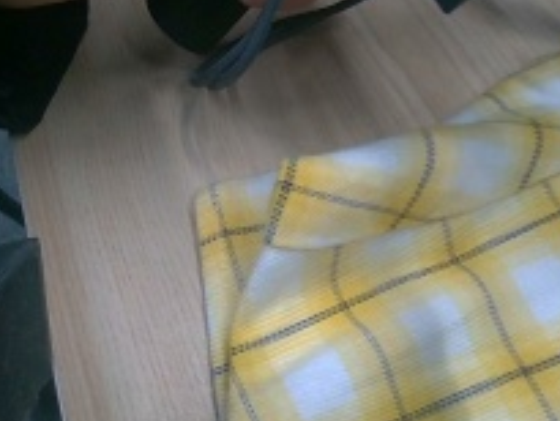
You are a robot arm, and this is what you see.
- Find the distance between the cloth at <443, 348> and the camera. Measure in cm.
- 13.3 cm.
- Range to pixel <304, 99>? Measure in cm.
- 18.0 cm.
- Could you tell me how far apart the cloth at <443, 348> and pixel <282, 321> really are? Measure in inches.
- 1.4 in.
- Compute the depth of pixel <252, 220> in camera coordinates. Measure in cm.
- 15.0 cm.
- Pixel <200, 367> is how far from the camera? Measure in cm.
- 13.3 cm.
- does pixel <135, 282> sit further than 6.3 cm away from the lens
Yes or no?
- Yes.
